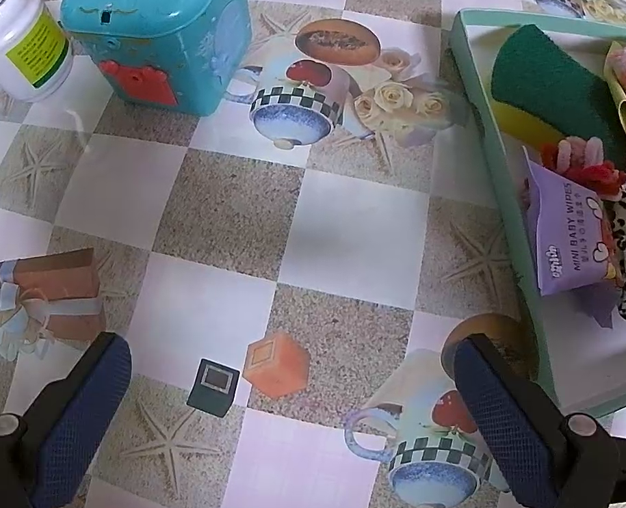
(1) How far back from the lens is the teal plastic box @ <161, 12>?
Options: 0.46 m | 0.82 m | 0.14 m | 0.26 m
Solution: 0.14 m
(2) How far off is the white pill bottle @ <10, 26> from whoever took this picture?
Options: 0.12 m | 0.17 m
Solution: 0.17 m
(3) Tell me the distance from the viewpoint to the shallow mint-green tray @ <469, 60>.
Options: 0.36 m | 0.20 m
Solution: 0.20 m
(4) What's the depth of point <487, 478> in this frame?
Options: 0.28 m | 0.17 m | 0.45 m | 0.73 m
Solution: 0.17 m
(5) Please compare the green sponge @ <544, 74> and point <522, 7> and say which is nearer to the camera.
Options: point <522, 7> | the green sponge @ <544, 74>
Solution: the green sponge @ <544, 74>
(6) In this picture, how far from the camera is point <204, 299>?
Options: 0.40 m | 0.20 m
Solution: 0.20 m
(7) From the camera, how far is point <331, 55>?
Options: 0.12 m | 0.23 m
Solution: 0.23 m
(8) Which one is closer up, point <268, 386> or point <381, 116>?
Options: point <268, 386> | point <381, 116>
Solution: point <268, 386>
